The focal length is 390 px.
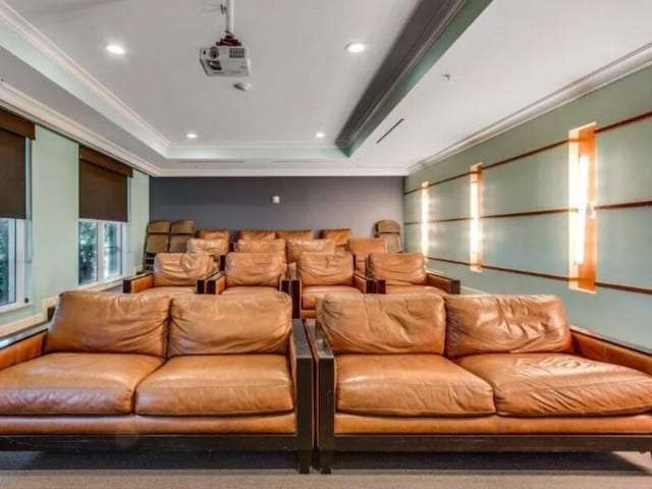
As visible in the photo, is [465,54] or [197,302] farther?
[465,54]

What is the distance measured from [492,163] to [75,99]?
16.3 ft

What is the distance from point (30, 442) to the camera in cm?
180

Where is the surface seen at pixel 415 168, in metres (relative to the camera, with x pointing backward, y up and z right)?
(-8.14, 1.58, 1.86)

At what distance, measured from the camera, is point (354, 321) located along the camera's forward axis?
2.30m

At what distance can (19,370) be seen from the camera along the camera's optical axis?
1.93 metres

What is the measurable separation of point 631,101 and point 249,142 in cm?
535

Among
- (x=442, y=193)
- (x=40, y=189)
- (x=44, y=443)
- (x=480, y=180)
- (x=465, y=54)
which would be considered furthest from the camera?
(x=442, y=193)

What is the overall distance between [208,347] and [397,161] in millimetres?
6281

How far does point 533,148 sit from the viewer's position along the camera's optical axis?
4.45 m

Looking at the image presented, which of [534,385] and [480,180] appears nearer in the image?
[534,385]

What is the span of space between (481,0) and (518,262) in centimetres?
315

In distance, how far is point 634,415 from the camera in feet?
6.05

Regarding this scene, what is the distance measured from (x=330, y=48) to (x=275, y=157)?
3.87m

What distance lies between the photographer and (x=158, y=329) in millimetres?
2316

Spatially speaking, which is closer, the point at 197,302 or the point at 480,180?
the point at 197,302

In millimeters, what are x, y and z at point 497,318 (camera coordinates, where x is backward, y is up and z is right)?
(-2348, -444, 1031)

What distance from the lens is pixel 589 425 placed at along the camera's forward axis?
71.9 inches

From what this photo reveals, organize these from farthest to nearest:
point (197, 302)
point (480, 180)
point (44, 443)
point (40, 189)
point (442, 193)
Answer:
point (442, 193) → point (480, 180) → point (40, 189) → point (197, 302) → point (44, 443)

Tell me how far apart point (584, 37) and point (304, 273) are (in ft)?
10.9

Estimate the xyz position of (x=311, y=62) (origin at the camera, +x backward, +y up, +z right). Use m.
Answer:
(-3.74, 1.74, -0.14)

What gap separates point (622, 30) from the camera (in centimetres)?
271

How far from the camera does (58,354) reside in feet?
7.26
